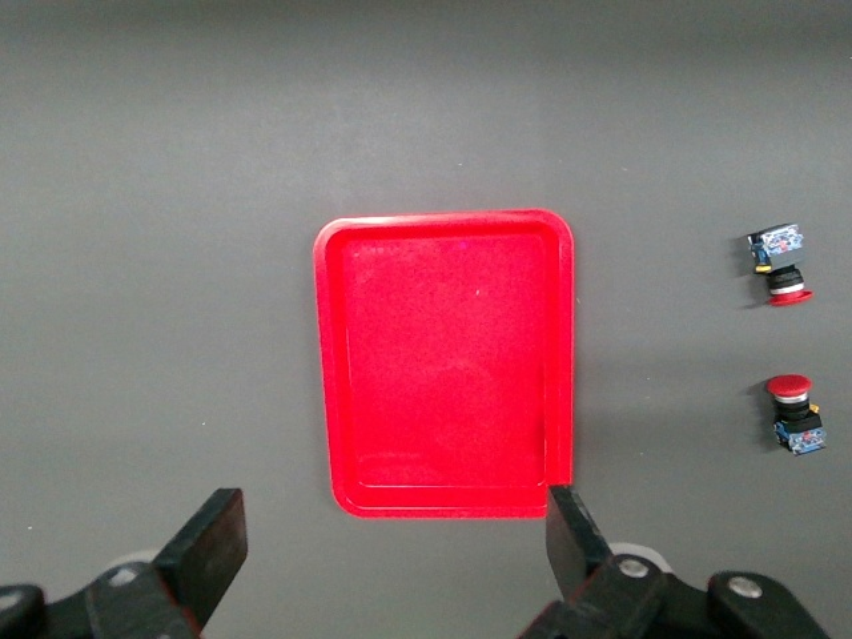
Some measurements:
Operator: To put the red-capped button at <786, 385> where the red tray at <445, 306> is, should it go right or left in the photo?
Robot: left
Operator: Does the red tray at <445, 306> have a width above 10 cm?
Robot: yes
